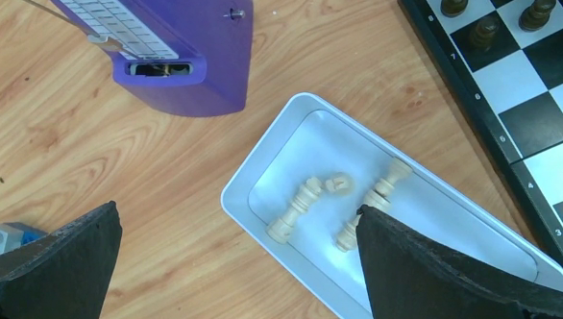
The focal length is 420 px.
Q: Need depth of the spot at pixel column 92, row 308 from the camera. (Unit: cm) Digits only.
A: 11.6
Q: Need depth of the spot at pixel column 115, row 111 from the camera. (Unit: cm) Digits only.
A: 38.0
Q: Need depth of the spot at pixel column 284, row 306 from the camera. (Unit: cm) Digits only.
A: 32.1
Q: Need depth of the spot at pixel column 370, row 32 from the camera. (Unit: cm) Digits only.
A: 32.6
Q: Need depth of the spot at pixel column 369, row 51 from the camera. (Unit: cm) Digits only.
A: 32.5
